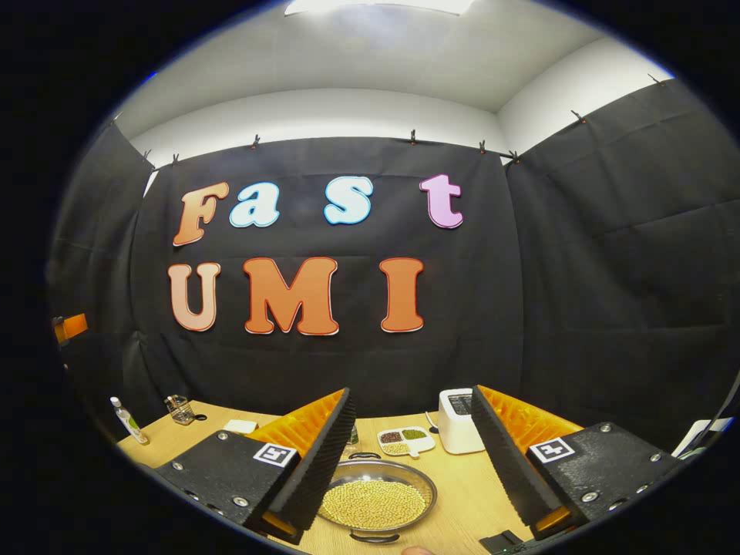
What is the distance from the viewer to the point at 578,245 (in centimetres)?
62.9

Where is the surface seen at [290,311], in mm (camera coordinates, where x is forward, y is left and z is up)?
(804, 274, -129)

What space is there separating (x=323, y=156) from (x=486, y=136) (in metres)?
1.04

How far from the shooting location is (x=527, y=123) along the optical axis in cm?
96.0

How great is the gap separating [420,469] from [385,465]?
3.96 inches

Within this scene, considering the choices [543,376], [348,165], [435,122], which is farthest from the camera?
[435,122]

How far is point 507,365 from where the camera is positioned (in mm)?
814

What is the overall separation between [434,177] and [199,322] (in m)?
1.17

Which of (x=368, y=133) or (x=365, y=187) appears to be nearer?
(x=365, y=187)

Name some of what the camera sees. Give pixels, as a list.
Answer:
- bean-filled pot (375, 502)
- wooden table (465, 494)

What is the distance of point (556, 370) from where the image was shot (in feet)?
2.11

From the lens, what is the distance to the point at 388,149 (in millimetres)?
963

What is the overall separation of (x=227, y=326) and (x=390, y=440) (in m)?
0.69

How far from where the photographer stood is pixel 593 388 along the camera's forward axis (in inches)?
18.26

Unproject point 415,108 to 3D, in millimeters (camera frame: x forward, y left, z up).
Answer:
(1186, -231, 1212)

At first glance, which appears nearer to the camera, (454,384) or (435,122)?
(454,384)

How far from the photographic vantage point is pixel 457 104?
1227 mm

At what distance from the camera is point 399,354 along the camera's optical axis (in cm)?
82.7
